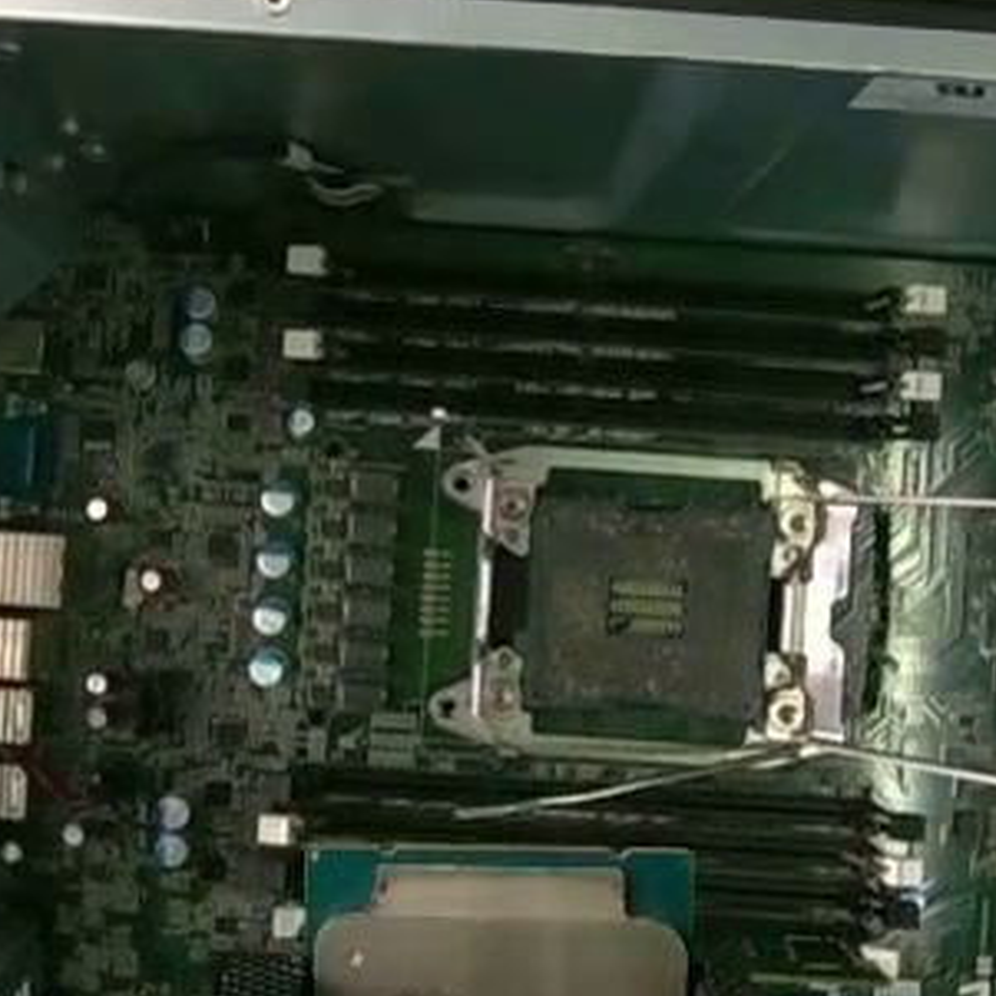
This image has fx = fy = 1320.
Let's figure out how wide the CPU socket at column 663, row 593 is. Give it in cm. Best guess: 8.6 centimetres.
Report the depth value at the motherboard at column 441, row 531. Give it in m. Estimated at 0.325 metres.
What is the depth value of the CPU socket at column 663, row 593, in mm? Looks like 323 millimetres.
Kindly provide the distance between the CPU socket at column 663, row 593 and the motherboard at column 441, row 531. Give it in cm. That's roughly 5.7 centimetres.
